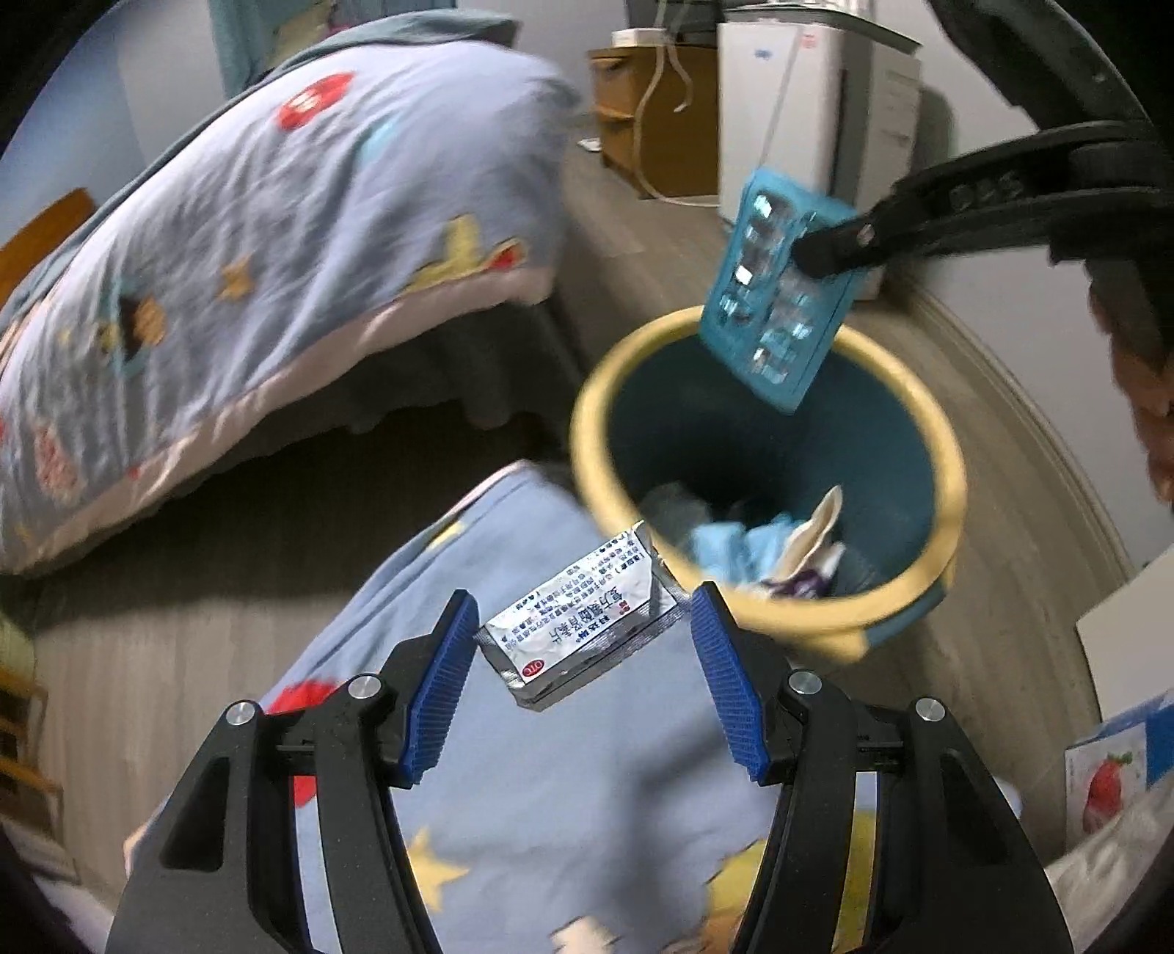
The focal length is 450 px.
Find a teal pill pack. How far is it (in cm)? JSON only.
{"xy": [778, 294], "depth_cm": 16.7}
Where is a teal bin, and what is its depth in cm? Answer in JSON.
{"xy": [764, 478], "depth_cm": 44.9}
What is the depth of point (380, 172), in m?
0.220
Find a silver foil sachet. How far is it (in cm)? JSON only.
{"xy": [584, 613], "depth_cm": 11.7}
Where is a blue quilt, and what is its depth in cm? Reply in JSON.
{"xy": [558, 793], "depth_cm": 18.0}
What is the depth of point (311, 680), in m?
0.207
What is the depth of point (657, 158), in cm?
103.1
